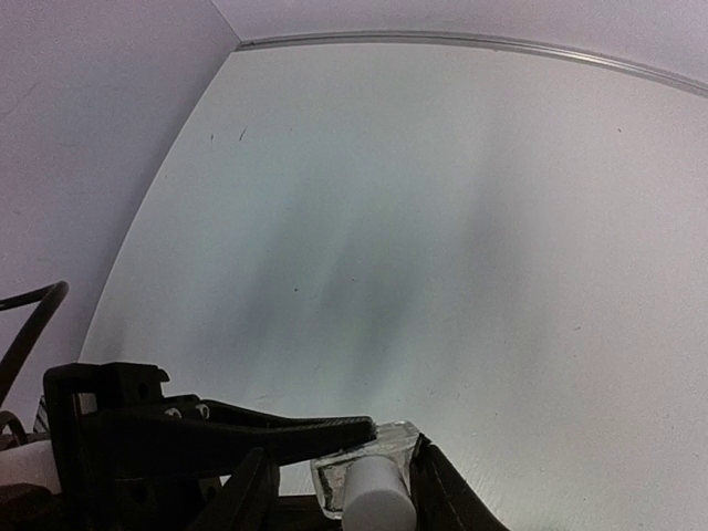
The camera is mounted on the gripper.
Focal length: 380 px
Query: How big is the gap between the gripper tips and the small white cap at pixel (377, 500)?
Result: 2.1 cm.
